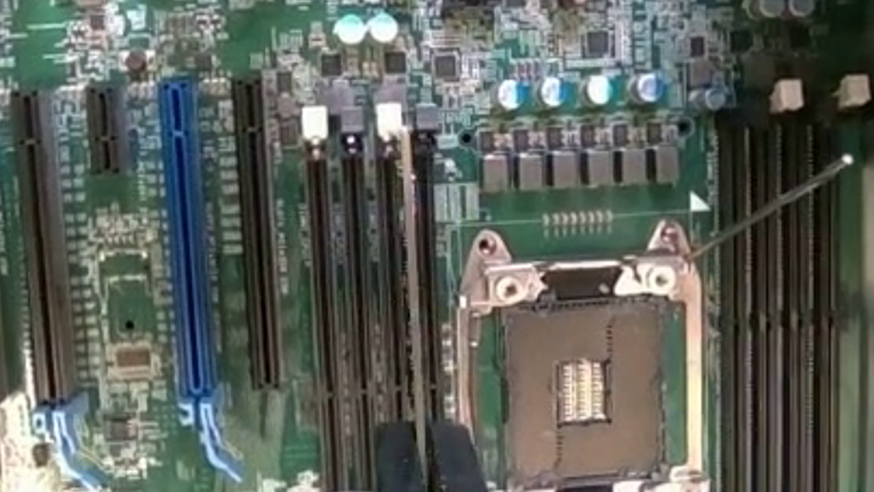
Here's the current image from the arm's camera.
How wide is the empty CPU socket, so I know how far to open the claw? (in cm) I'd put it at 4.8cm.
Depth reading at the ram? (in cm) Depth: 25.5cm.
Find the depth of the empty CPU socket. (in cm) It's about 26.1cm away.
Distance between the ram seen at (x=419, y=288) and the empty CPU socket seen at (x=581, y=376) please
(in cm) I get 5.8cm.
